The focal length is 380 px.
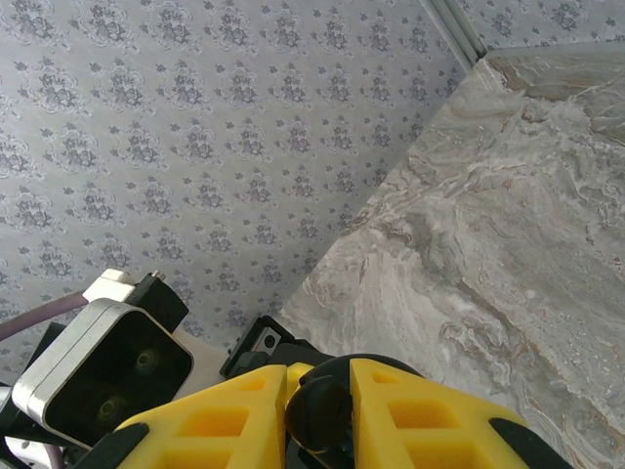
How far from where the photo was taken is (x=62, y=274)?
23.92 inches

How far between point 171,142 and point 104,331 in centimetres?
53.9

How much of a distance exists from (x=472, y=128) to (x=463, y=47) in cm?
22.2

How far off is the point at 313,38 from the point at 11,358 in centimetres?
71.2

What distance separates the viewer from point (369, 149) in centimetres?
75.1

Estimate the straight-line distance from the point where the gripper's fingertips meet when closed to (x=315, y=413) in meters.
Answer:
0.008

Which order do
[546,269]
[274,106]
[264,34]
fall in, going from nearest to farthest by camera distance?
[546,269]
[264,34]
[274,106]

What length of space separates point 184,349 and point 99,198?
53.7 cm

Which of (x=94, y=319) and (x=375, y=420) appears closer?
(x=375, y=420)

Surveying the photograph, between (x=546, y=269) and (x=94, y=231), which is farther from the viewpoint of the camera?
(x=94, y=231)

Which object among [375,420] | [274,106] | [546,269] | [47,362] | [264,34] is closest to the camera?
[375,420]

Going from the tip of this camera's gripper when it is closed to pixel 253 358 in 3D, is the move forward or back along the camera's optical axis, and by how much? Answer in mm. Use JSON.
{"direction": "forward", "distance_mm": 70}

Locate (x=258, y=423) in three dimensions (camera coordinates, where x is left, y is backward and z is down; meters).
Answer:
(0.009, -0.064, 0.032)

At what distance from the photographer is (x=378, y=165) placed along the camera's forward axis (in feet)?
2.53

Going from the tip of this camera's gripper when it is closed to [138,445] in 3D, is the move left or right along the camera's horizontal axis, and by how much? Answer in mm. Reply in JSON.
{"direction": "left", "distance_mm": 28}

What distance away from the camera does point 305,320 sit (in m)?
0.67

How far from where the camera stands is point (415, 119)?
768 mm

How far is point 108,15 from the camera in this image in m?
0.52

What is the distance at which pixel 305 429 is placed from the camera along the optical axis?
0.295 ft

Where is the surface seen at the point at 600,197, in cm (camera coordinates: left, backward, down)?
(-31.7, -41.8, -4.1)

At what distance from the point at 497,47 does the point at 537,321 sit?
21.56 inches

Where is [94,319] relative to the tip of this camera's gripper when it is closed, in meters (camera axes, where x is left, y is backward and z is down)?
(0.075, -0.034, -0.007)

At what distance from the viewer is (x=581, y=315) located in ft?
1.22

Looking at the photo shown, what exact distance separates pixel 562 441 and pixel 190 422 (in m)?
0.38

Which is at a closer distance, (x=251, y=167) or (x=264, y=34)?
(x=264, y=34)

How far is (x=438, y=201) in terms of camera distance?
589mm

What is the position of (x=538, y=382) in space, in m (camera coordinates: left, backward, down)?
(-0.218, -0.367, 0.143)
